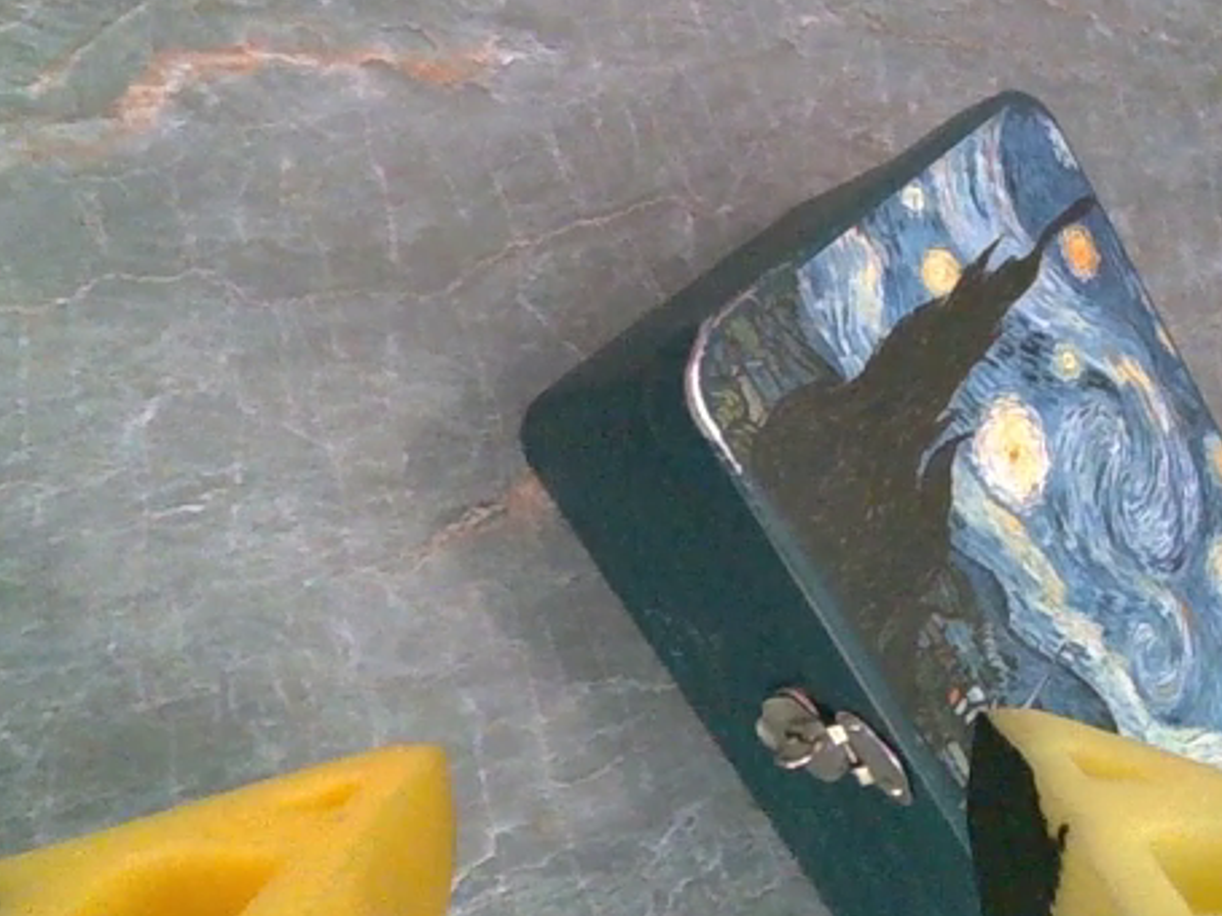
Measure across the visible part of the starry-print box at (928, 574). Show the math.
Real size ≈ 14.2 cm
Endpoints: (706, 724), (1196, 394)
Size in the image = √((1196 - 706)² + (724 - 394)²) = 591 px
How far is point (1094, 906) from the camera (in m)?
0.064
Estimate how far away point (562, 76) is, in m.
0.262
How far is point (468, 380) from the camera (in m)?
0.234
